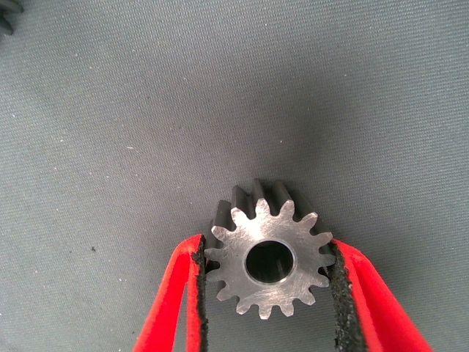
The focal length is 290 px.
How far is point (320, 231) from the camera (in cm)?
9.0
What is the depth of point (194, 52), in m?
0.098
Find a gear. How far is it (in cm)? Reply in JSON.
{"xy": [269, 258], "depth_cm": 9.6}
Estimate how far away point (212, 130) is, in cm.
10.3
